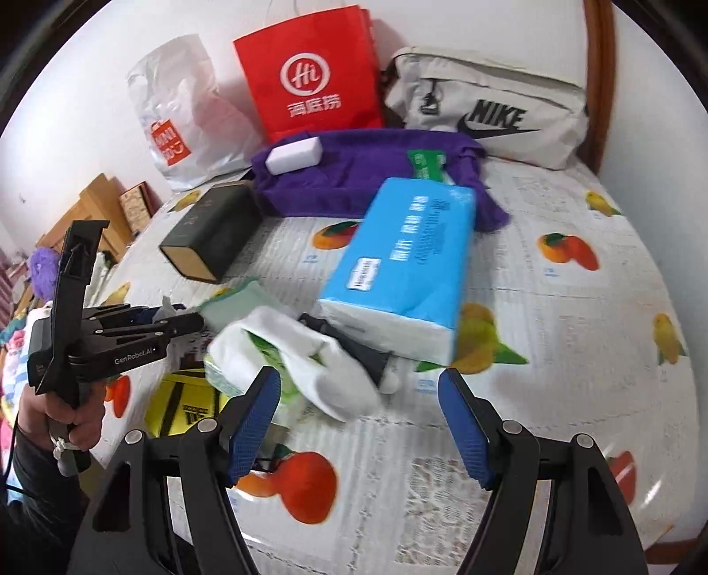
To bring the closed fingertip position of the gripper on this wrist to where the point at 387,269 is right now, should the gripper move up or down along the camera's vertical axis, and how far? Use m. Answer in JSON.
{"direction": "up", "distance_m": 0.057}

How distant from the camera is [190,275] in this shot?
0.291 m

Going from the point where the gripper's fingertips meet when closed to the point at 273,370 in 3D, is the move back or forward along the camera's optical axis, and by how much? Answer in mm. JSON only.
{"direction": "back", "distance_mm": 24}

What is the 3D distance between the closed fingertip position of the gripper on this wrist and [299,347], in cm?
5.1

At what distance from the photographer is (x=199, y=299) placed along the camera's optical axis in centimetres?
27.5

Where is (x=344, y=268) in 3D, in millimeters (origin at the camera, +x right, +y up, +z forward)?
(-10, 22, 184)

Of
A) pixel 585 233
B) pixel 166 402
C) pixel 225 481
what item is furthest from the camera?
pixel 585 233

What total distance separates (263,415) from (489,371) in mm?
159

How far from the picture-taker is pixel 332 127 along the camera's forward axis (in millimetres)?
424

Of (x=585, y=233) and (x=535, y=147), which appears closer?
(x=585, y=233)

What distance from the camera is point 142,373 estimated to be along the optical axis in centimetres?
22.3

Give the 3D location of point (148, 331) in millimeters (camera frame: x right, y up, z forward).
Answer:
(-169, -24, 169)

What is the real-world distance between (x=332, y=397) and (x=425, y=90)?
45.1 cm

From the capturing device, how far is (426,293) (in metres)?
0.162

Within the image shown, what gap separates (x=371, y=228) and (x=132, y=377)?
1.006 ft

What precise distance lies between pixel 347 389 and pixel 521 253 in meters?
0.217

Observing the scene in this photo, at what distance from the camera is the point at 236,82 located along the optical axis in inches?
16.46

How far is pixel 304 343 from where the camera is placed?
0.170 m

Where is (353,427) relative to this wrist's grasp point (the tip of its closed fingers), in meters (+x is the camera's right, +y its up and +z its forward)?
(-0.005, -0.051, 0.045)

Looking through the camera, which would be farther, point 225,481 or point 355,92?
point 355,92

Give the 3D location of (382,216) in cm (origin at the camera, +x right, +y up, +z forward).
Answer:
(1.9, 6.8, 21.1)

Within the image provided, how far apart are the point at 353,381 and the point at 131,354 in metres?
0.156

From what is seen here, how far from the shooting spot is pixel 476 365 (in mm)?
185

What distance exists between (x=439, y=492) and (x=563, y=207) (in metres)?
0.364

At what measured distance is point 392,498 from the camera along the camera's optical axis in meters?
0.140

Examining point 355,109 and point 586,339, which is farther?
point 355,109

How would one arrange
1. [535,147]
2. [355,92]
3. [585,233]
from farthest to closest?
[355,92] > [535,147] > [585,233]
